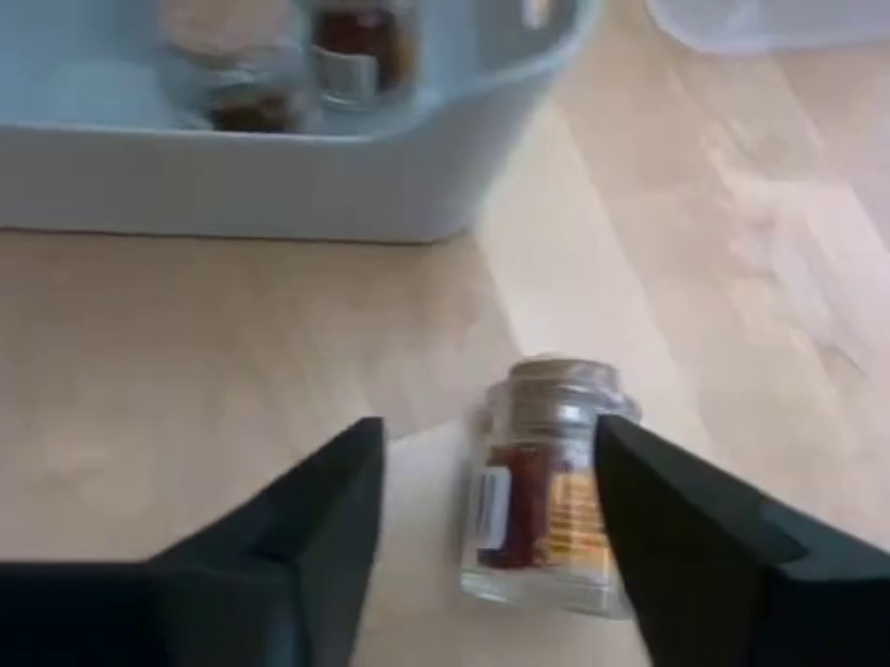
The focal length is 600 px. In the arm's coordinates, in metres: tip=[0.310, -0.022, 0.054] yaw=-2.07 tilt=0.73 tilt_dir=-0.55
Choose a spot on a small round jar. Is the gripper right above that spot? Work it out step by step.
Small round jar: pixel (549, 486)
Spot straight below the gripper: (464, 483)
Gap right in the image ~ 0.016 m
Gap up in the image ~ -0.005 m
Image right, in the arm's axes = (cos(yaw), sin(yaw)) = (cos(-2.07), sin(-2.07)) = (-0.479, -0.878)
Image up, in the arm's axes = (-sin(yaw), cos(yaw)) = (0.878, -0.479)
Move = gap right * image right + gap up * image up = 0.016 * (-0.479, -0.878) + (-0.005) * (0.878, -0.479) = (-0.012, -0.012) m
New position = tip + move = (0.310, -0.022) + (-0.012, -0.012) = (0.298, -0.034) m
Length of the move = sqrt((-0.012)**2 + (-0.012)**2) = 0.017 m
Lined up (within 0.02 m)? 0.017 < 0.02, so yes
